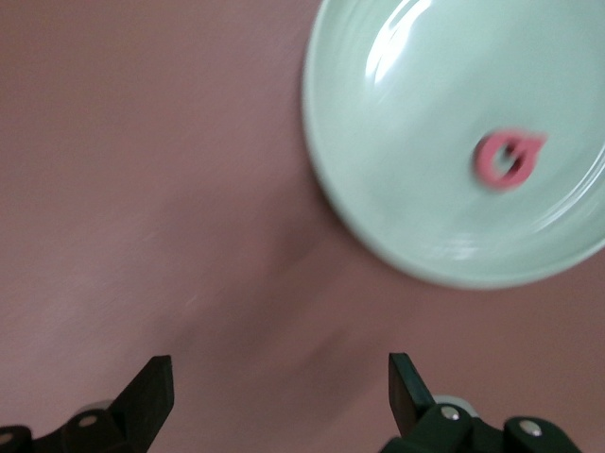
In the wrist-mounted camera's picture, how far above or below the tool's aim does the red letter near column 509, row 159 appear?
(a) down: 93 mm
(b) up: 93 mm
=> b
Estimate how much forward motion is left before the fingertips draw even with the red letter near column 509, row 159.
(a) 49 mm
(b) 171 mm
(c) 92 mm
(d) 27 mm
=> a
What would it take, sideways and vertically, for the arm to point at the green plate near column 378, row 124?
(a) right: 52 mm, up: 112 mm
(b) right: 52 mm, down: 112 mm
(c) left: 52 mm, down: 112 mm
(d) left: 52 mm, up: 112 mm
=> a
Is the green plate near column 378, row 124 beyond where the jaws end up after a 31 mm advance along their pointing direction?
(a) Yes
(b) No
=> a
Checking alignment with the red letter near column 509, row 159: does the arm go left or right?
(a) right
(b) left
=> a
